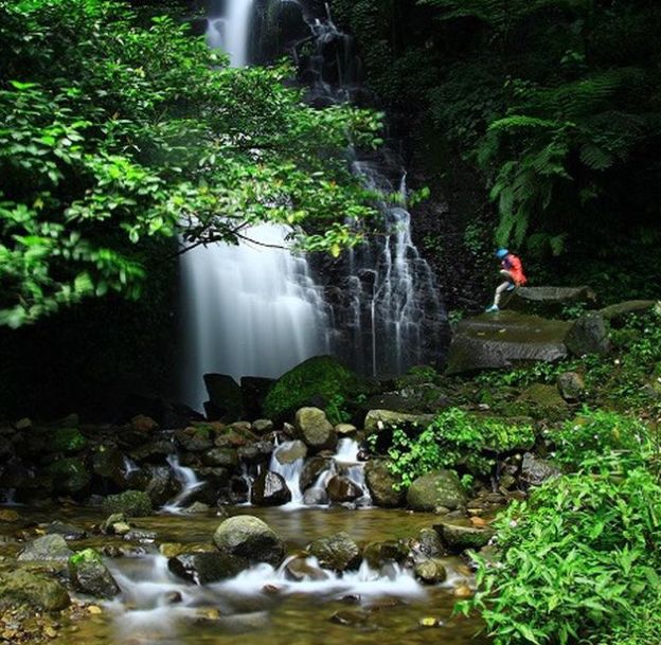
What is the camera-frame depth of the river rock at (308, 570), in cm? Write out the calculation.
Opposite edges: (284, 575), (327, 574)
Real span across the line of sight ≈ 32.9 cm
Span in pixels = √((327 − 284)² + (575 − 574)²) = 43 px
Focal length ≈ 700 px
Depth = focal length × real span ÷ span in pixels = 700 × 32.9 ÷ 43 = 535.6 cm
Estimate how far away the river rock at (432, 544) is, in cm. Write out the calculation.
Opposite edges: (431, 527), (431, 556)
Real span across the line of sight ≈ 23.9 cm
Span in pixels = 556 − 527 = 29 px
Depth = focal length × real span ÷ span in pixels = 700 × 23.9 ÷ 29 = 576.9 cm
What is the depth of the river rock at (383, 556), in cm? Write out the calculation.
Opposite edges: (363, 558), (409, 550)
Real span across the line of sight ≈ 36.4 cm
Span in pixels = √((409 − 363)² + (558 − 550)²) = 47 px
Depth = focal length × real span ÷ span in pixels = 700 × 36.4 ÷ 47 = 542.1 cm
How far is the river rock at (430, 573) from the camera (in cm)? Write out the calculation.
Opposite edges: (413, 572), (446, 572)
Real span across the line of sight ≈ 24.8 cm
Span in pixels = 446 − 413 = 33 px
Depth = focal length × real span ÷ span in pixels = 700 × 24.8 ÷ 33 = 526.1 cm
